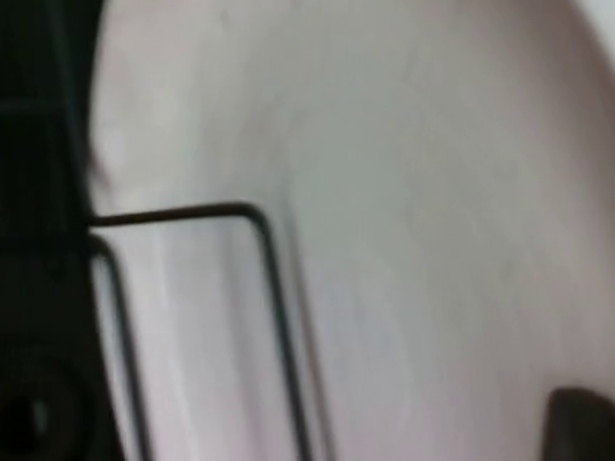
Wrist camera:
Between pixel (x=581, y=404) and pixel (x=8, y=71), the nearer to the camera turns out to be pixel (x=581, y=404).
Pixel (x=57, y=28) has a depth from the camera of 25.1 cm.
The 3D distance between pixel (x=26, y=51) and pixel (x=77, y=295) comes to 6.5 cm.
